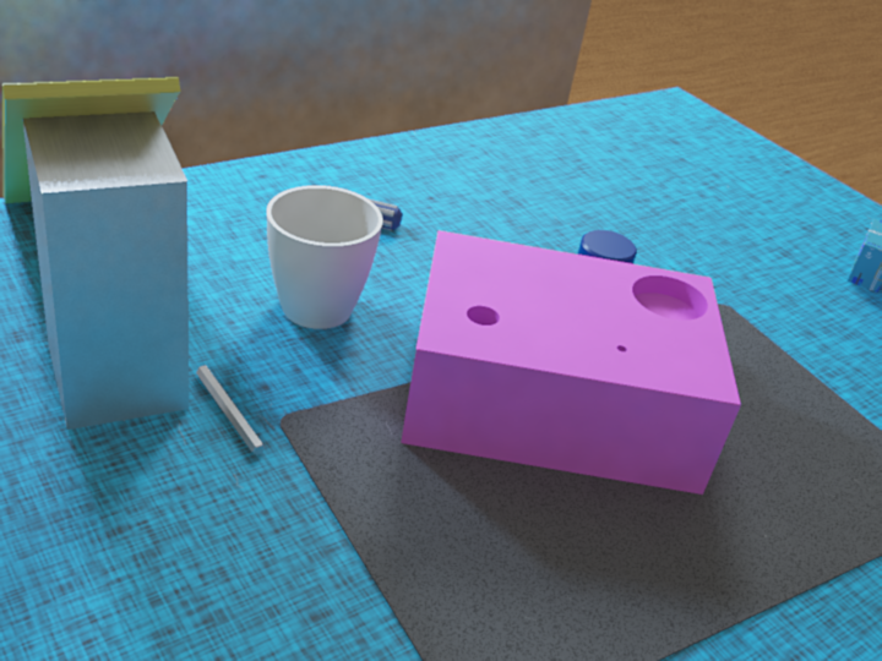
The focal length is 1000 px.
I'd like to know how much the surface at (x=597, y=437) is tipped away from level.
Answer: 90°
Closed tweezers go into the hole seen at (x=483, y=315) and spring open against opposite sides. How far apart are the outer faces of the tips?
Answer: 1.9 centimeters
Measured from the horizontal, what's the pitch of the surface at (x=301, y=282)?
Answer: 81°
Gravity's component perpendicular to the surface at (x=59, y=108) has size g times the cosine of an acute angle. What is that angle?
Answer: 41°
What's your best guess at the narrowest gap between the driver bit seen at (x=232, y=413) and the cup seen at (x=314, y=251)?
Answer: 7.0 centimeters
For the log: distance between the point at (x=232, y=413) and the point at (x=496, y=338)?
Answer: 15.3 centimeters
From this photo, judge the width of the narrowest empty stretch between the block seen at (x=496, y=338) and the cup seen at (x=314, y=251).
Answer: 3.5 centimeters
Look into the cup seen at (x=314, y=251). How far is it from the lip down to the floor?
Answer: 6.9 centimeters
